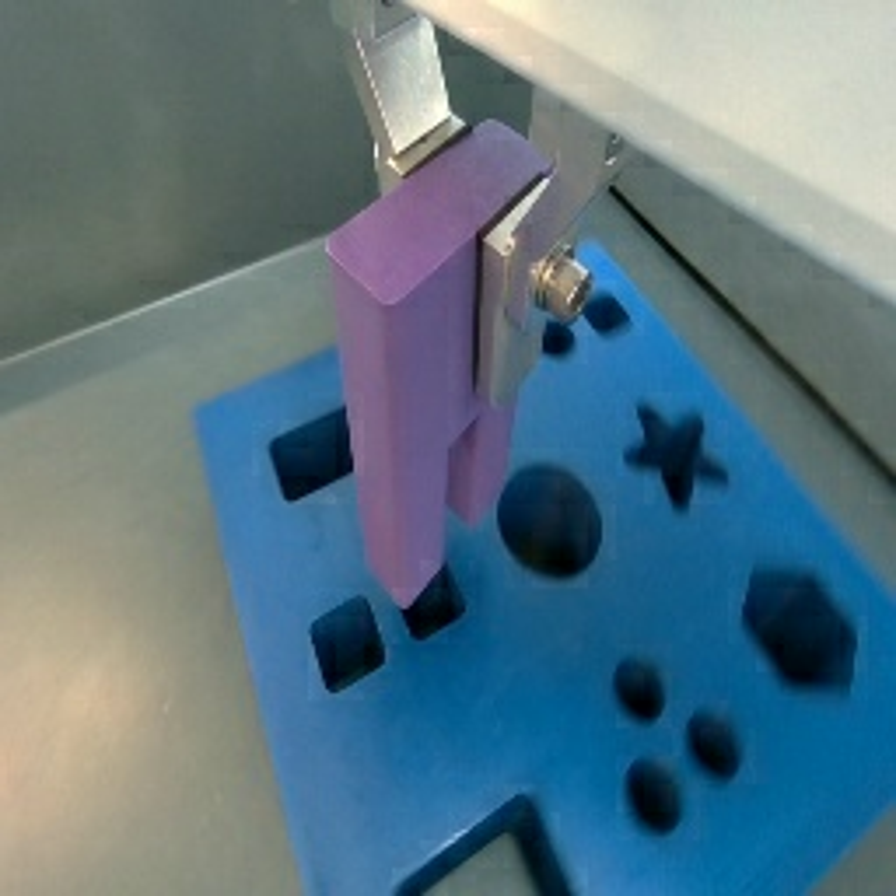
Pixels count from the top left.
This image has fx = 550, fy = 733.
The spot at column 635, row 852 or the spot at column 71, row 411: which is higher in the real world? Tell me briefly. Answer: The spot at column 635, row 852 is higher.
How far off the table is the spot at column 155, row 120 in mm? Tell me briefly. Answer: It's 78 mm up.
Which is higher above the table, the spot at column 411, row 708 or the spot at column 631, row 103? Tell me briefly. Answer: The spot at column 631, row 103 is higher.
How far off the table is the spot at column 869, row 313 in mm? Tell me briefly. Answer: Its height is 45 mm.
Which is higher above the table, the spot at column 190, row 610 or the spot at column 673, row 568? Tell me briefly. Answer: It's the spot at column 673, row 568.
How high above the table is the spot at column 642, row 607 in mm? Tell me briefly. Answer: It's 49 mm up.
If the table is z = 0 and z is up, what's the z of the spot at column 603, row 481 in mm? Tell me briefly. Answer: Its height is 50 mm.
